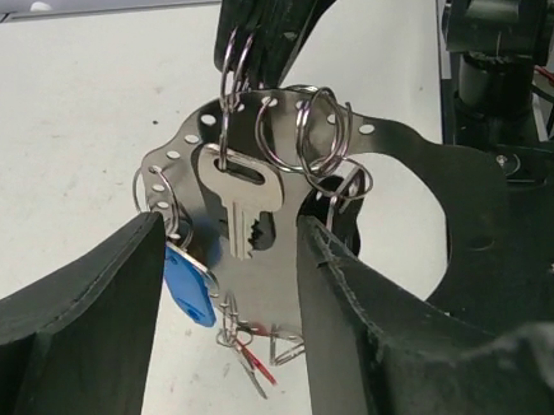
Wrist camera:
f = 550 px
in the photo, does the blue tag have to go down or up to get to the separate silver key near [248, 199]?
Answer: up
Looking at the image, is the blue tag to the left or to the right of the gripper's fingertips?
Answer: left
